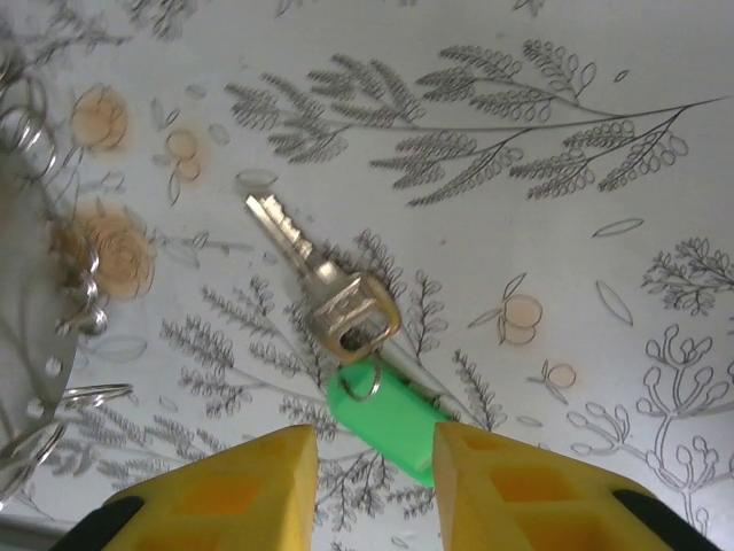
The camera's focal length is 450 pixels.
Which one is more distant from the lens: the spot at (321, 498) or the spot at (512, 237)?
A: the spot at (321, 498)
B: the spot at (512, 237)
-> A
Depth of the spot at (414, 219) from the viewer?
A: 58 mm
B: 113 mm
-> B
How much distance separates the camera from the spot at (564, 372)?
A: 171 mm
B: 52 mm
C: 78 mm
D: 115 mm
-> D
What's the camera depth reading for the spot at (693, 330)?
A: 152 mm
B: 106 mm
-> B
